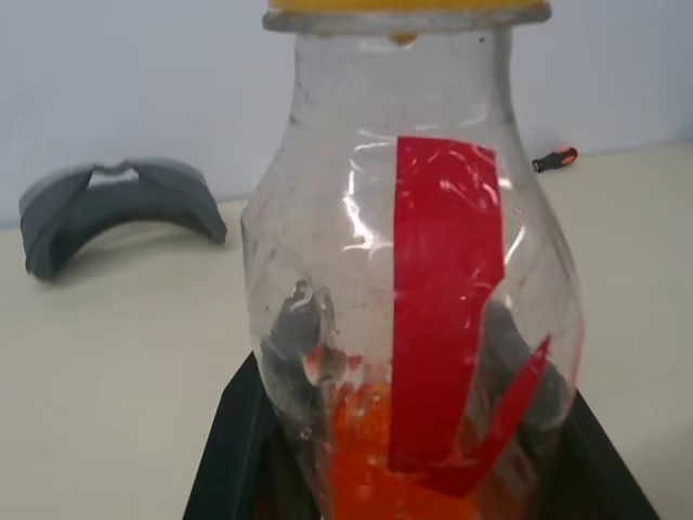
| sensor-to-surface at 115,219 distance | 38 cm. |
| the surface at 142,242 camera depth | 40 cm. |
| estimated depth of the surface at 50,210 | 34 cm. |
| distance the surface at 115,219 to the surface at 142,242 | 3 cm. |
| lens-to-surface at 120,221 distance | 39 cm. |
| deeper object, the surface at 30,243 vs the surface at 172,176 | The surface at 172,176. |
| depth to the surface at 70,242 | 37 cm. |
| est. distance the surface at 172,176 to the surface at 30,243 | 12 cm. |
